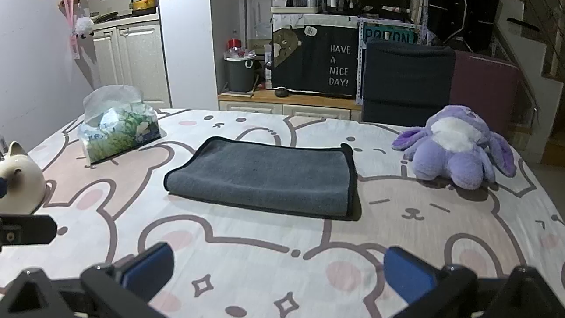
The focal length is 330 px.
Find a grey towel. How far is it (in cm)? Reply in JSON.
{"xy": [230, 172], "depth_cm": 54.2}
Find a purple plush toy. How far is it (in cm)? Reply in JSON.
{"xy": [451, 144], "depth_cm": 50.5}
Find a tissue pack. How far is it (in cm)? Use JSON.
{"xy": [115, 125], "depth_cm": 60.8}
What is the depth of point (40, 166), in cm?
60.2
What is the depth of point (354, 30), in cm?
196.7
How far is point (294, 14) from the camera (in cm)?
203.9
